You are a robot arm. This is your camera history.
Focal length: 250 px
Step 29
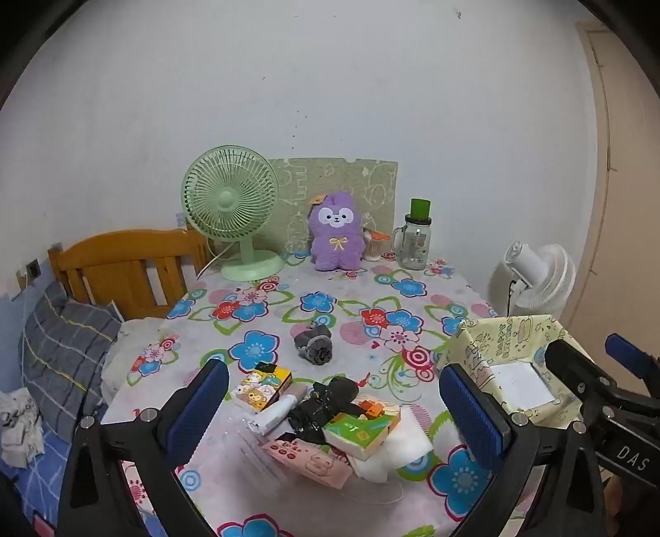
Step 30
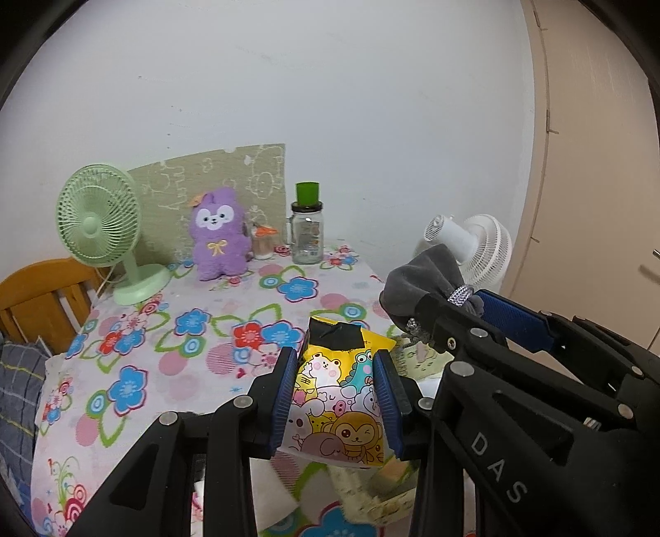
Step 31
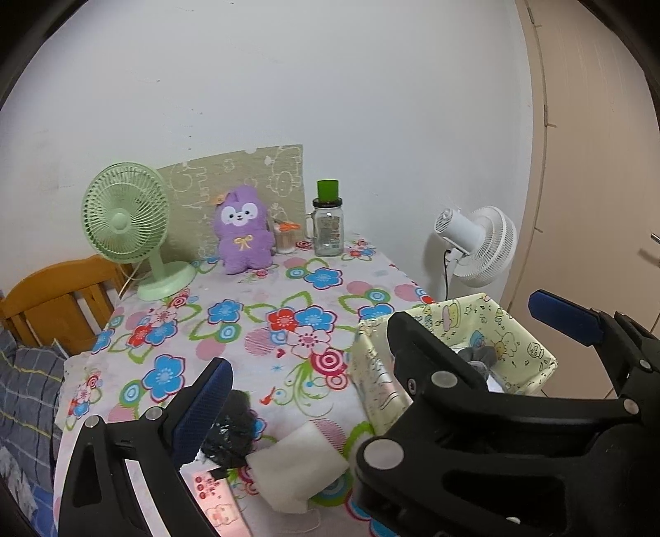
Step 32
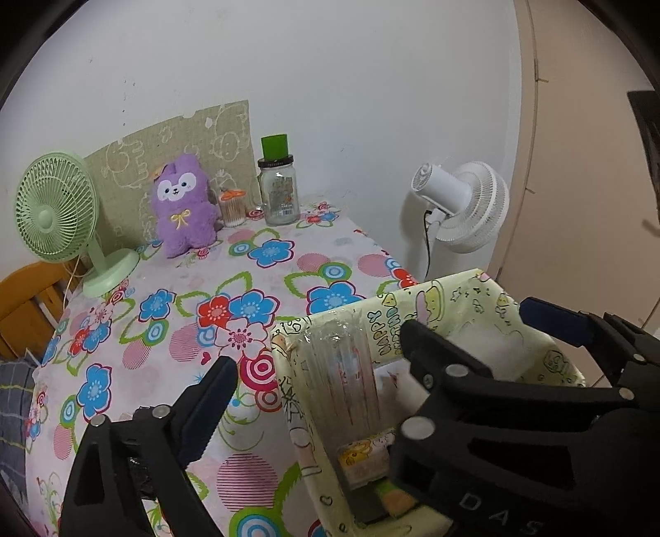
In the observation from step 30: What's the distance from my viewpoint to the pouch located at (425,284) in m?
I'd say 0.132 m.
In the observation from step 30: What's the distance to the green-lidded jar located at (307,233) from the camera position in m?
0.561 m, roughly.
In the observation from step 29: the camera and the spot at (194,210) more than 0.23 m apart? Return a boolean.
true
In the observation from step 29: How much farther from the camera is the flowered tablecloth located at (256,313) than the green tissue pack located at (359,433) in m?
Looks like 0.261 m.
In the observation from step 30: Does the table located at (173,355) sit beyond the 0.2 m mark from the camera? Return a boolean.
true
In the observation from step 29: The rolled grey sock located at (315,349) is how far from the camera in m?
About 0.353 m.
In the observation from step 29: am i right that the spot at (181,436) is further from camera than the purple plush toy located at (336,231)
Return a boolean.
false
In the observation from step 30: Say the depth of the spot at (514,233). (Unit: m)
Its depth is about 0.981 m.
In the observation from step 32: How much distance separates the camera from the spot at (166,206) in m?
I'd say 0.413 m.
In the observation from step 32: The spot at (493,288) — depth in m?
0.194 m from the camera.
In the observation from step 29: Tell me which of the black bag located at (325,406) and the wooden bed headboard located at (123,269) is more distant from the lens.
The farther one is the wooden bed headboard.
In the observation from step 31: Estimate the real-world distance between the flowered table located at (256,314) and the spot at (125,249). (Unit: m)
Estimated: 0.316 m.
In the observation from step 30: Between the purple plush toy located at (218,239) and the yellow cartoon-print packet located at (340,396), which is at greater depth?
The purple plush toy is deeper.
